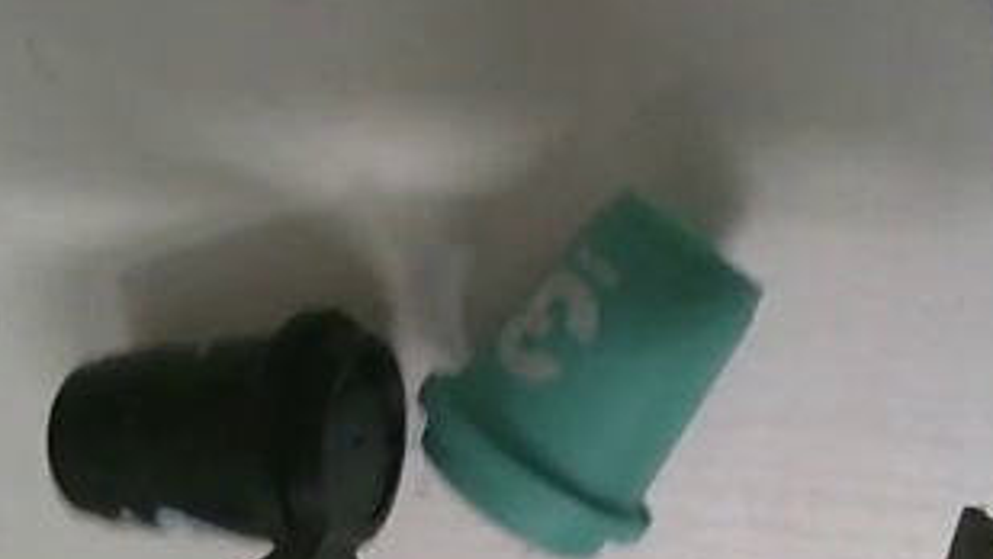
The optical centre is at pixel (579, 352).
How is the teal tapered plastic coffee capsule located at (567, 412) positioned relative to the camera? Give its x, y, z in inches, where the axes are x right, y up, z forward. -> (-0.1, -0.3, 6.3)
